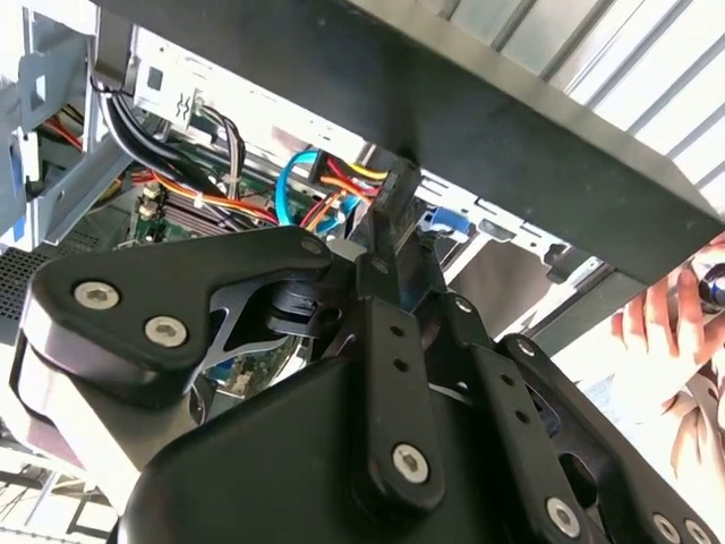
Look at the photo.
Estimate how far from the lens point <171, 27> is.
=> 134 mm
What is the distance between the camera and point <30, 427>?
=> 79 mm
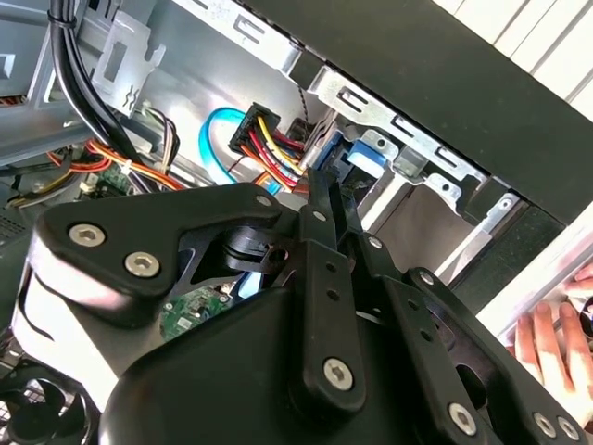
Estimate how far from the lens point <444, 150> is.
=> 148 mm
What is the distance between the camera and point <576, 119>?
=> 137 mm
